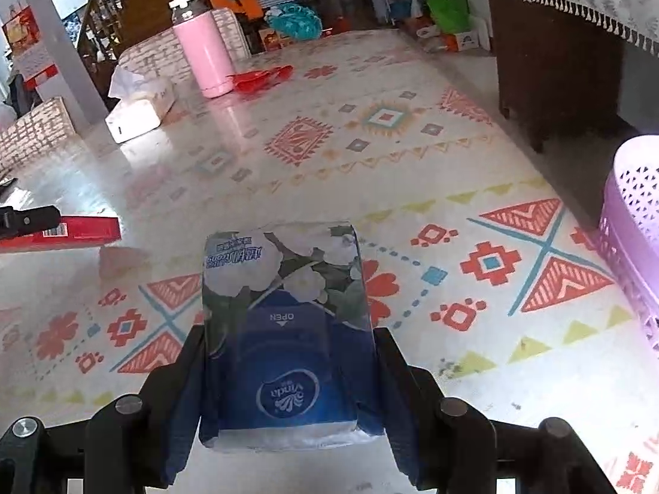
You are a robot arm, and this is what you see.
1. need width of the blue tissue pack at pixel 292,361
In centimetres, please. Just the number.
4.9
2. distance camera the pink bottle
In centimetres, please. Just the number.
48.9
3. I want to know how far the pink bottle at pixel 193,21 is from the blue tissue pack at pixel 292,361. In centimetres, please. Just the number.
56.1
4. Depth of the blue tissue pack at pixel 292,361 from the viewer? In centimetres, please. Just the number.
9.9
